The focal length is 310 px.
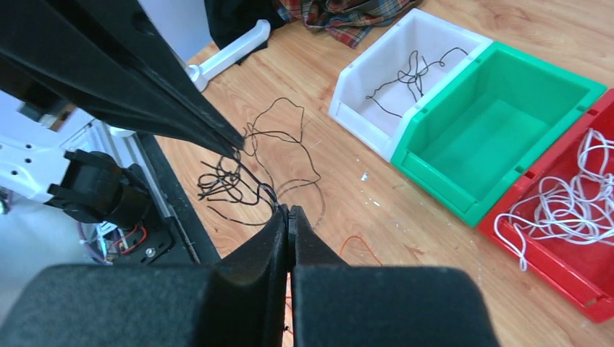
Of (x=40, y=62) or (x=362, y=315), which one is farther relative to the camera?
(x=40, y=62)

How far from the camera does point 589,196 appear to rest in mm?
326

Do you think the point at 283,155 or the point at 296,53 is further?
the point at 296,53

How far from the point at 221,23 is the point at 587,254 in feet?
2.074

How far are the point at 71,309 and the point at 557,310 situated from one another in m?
0.401

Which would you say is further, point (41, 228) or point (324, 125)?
point (41, 228)

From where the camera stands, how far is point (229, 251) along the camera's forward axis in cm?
44.0

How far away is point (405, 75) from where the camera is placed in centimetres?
47.2

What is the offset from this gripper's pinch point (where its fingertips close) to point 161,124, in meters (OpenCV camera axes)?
(-0.072, -0.045, 0.021)

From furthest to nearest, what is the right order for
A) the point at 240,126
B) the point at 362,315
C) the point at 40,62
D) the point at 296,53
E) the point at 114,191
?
the point at 296,53 → the point at 240,126 → the point at 114,191 → the point at 40,62 → the point at 362,315

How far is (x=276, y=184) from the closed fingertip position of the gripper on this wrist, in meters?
0.318

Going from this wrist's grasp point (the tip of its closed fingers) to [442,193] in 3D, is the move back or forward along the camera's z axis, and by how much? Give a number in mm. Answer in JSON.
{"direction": "forward", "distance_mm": 199}

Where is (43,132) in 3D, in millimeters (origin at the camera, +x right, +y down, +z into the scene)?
(-546, -82, 646)

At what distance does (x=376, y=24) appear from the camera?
0.531 m

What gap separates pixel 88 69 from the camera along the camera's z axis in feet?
0.384

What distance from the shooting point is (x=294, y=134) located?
0.495 m

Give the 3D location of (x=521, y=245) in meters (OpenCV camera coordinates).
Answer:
(0.210, 0.071, 0.297)

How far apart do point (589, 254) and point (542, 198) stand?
70 mm

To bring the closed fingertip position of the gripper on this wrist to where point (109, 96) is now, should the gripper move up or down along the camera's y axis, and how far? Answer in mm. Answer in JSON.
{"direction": "up", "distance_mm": 50}

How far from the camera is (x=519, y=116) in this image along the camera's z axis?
0.391 metres

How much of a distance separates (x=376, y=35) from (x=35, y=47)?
1.704ft

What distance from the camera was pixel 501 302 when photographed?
0.317 metres

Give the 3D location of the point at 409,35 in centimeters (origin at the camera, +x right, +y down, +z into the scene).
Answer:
(15.0, -19.3, 43.9)

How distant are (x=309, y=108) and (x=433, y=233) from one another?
10.57 inches

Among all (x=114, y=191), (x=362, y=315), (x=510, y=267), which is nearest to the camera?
(x=362, y=315)

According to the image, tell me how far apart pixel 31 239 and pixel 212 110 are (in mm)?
647

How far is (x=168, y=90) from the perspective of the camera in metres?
0.143
